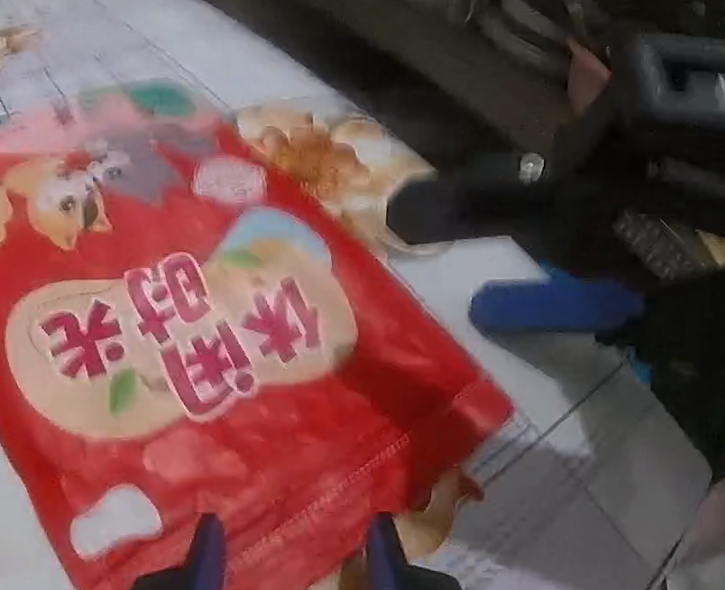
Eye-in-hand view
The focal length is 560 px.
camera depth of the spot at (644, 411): 191 mm
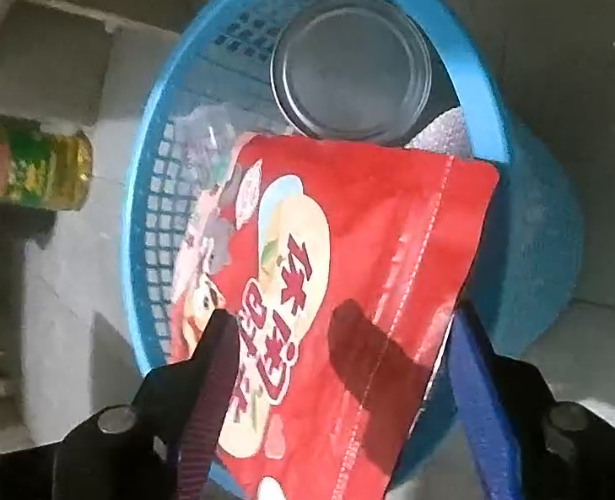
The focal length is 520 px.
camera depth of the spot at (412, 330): 129 mm
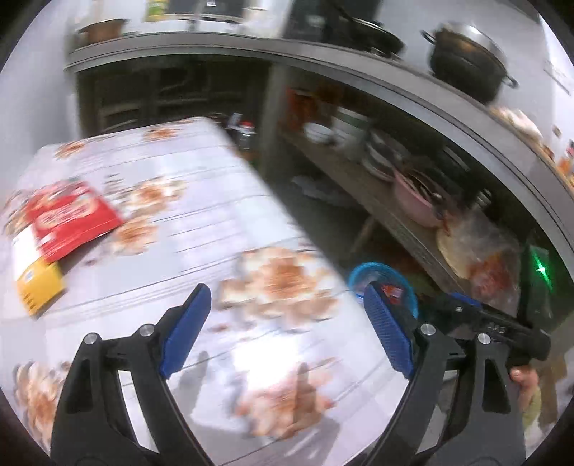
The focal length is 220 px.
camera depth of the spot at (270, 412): 139 mm
